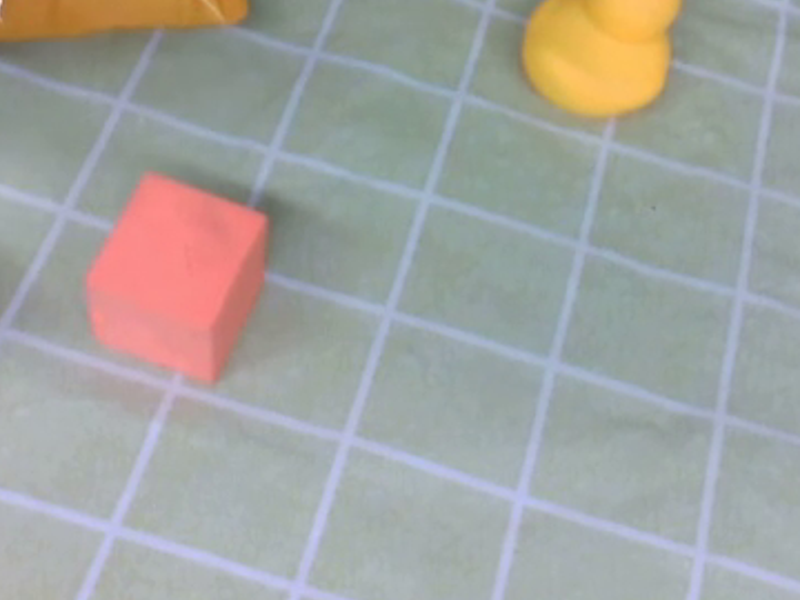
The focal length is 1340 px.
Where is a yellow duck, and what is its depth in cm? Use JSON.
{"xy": [594, 41], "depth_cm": 41.1}
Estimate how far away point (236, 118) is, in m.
0.407
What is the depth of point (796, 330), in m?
0.392
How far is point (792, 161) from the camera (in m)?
0.427
